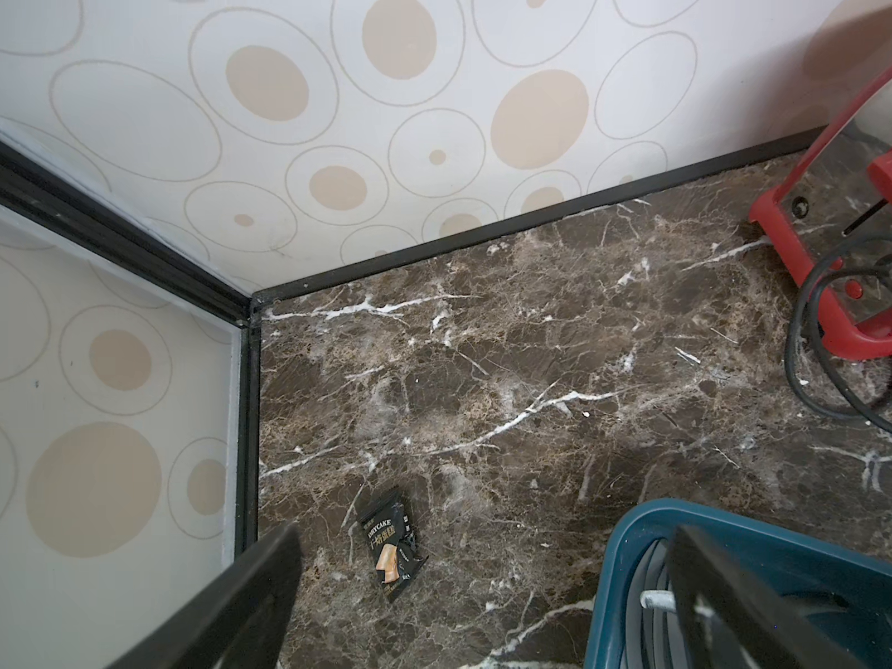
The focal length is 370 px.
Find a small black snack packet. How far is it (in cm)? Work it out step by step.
Position in the image: (384, 521)
Edges: (371, 553), (414, 536)
Apparent span = √((414 − 371)² + (553 − 536)²) = 46 px
Actual span ≈ 4.2 cm
Depth = focal length × actual span / apparent span = 370 × 4.2 / 46 = 33.8 cm
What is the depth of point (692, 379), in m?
0.37
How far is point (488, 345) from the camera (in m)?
0.42
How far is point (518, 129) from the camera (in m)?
0.39
